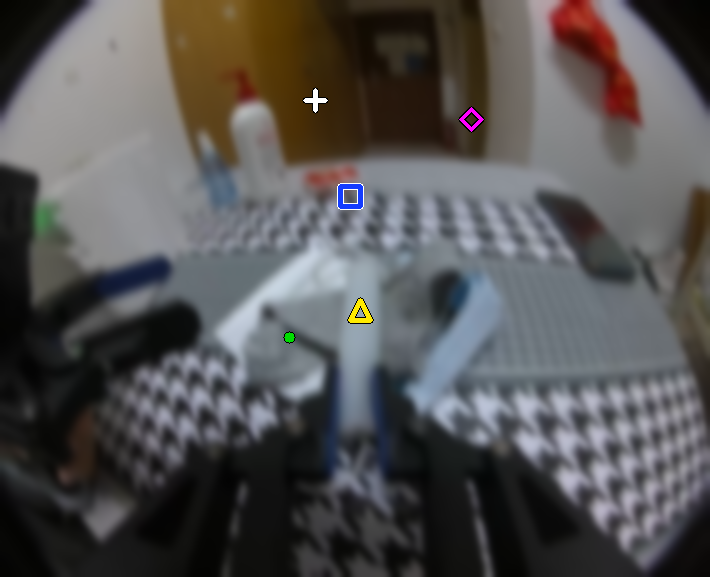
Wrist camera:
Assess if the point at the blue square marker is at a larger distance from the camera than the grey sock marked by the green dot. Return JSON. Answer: {"estimate": true}
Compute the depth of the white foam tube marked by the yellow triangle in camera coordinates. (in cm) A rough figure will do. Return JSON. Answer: {"estimate_cm": 15}
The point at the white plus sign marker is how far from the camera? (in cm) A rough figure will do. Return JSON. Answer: {"estimate_cm": 163}
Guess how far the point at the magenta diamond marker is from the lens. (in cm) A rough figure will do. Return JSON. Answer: {"estimate_cm": 196}
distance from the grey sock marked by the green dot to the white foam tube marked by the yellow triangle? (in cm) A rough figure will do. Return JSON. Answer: {"estimate_cm": 5}
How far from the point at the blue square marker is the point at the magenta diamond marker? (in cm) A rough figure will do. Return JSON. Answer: {"estimate_cm": 253}
